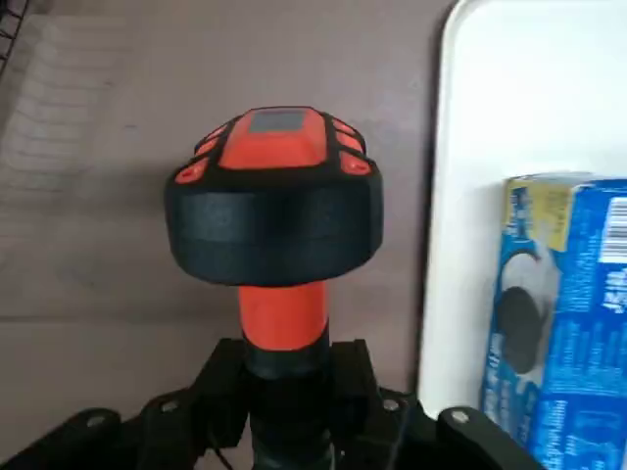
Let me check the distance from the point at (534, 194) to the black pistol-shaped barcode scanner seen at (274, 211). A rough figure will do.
0.19 m
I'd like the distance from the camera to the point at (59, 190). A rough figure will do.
0.25 m
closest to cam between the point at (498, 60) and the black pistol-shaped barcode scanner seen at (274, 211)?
the black pistol-shaped barcode scanner seen at (274, 211)
